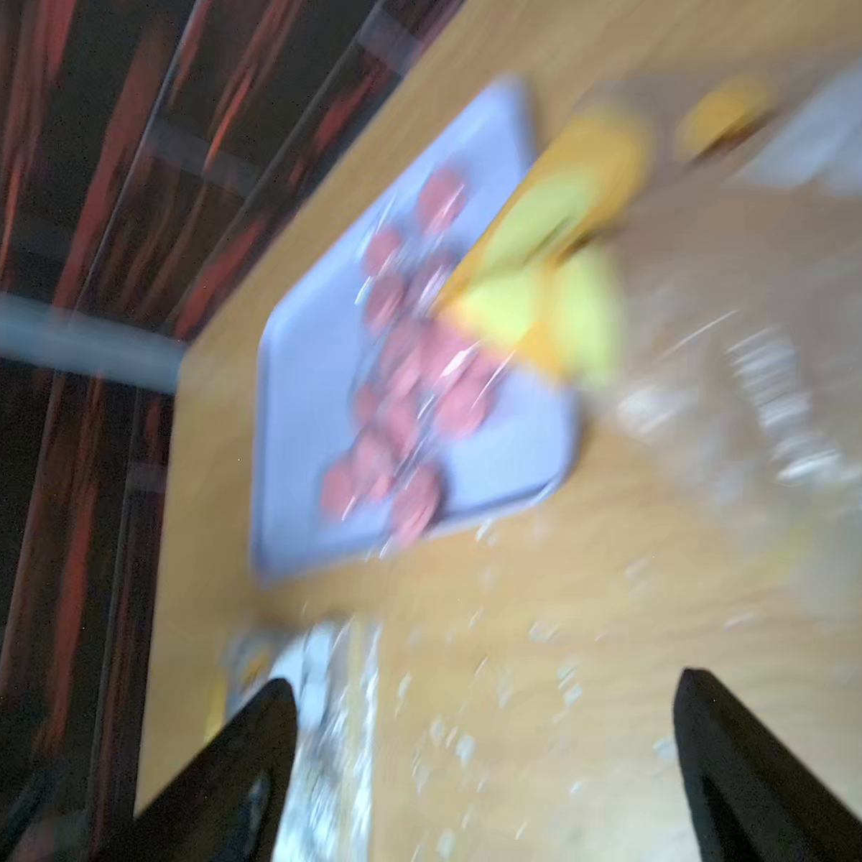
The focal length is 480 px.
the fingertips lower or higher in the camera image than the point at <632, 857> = higher
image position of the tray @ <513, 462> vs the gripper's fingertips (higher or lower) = higher
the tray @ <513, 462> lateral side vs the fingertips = right
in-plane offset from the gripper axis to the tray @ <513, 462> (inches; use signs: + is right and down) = [0.8, 2.0]
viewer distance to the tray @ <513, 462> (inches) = 10.8
